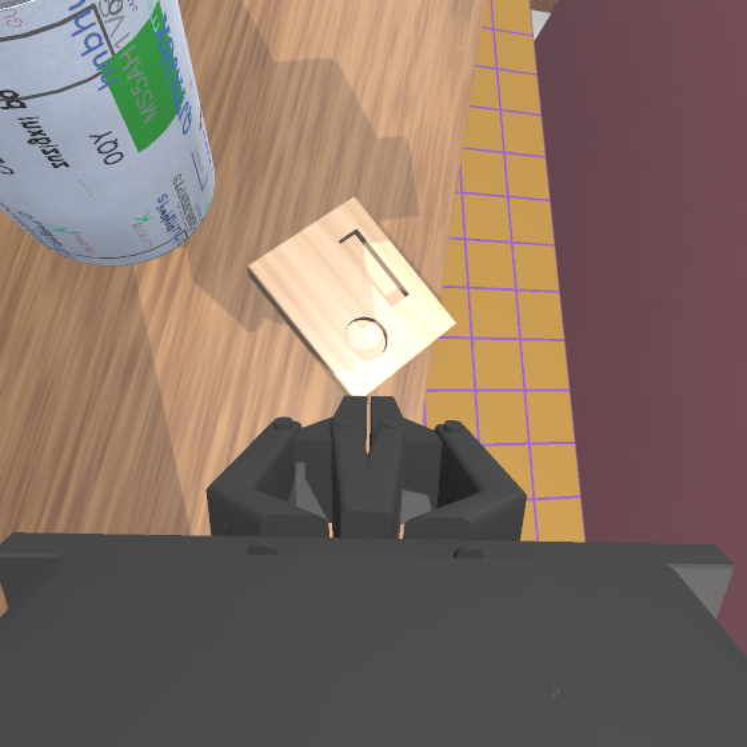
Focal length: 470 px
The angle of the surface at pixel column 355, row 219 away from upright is 90 degrees.
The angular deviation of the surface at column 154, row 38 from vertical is 0 degrees.
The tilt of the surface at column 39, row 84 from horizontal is 90 degrees.
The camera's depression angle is 75 degrees.
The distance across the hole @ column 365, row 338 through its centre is 2 cm.
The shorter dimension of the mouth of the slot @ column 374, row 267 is 1 cm.
